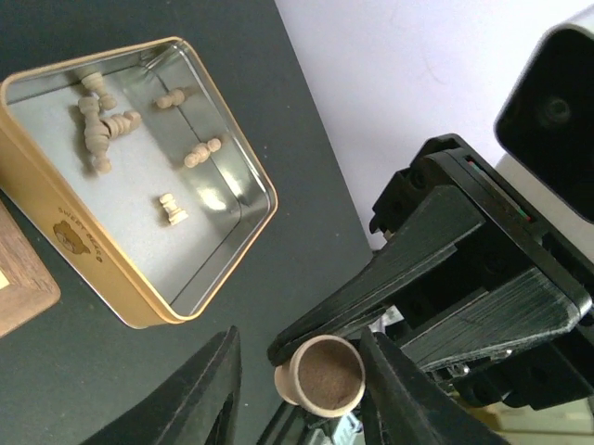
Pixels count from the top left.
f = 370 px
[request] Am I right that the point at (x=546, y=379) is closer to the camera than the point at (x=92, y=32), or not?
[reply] yep
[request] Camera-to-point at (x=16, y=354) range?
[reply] approximately 21 cm
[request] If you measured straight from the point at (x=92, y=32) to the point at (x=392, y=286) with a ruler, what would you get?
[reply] approximately 34 cm
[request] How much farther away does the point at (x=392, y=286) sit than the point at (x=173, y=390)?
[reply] approximately 5 cm
